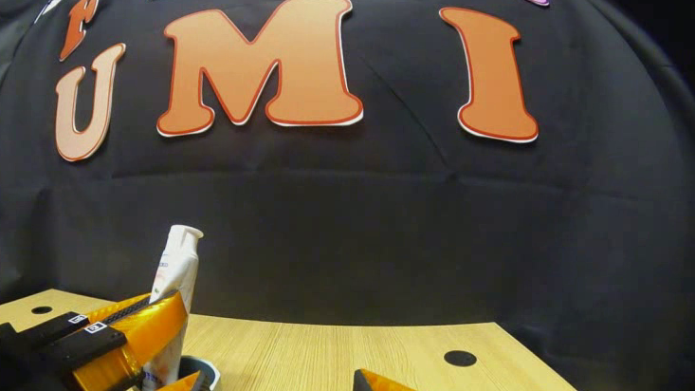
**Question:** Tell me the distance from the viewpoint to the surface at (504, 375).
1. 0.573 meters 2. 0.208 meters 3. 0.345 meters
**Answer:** 3.

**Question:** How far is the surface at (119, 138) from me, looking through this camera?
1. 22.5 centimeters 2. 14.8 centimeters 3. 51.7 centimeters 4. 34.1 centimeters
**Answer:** 3.

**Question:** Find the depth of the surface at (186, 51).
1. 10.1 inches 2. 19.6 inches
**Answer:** 2.

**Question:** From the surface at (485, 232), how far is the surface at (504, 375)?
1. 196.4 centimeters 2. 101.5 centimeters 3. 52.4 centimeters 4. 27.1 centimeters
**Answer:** 4.

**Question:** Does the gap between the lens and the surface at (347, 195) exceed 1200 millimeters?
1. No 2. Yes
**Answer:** 1.

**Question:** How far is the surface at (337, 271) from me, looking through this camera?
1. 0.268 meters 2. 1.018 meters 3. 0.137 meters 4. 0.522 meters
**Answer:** 4.

